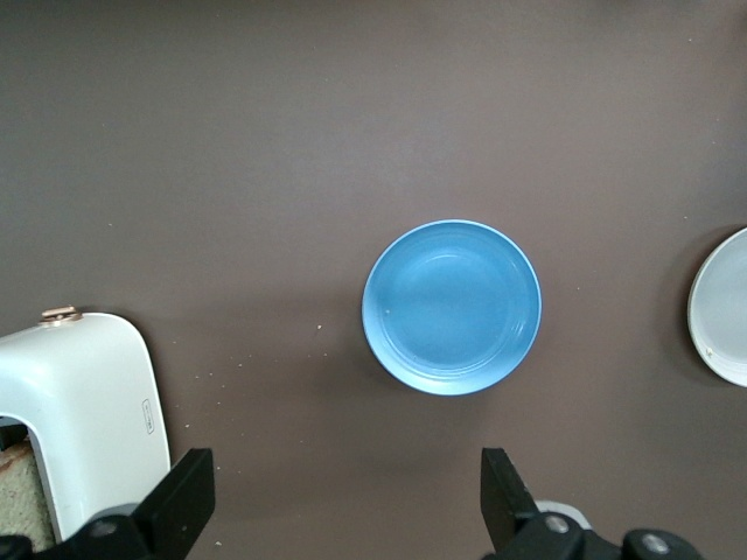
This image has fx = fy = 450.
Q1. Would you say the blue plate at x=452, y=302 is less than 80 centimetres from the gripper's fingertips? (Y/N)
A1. Y

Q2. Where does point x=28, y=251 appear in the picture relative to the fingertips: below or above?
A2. above

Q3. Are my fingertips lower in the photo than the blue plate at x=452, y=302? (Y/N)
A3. Y

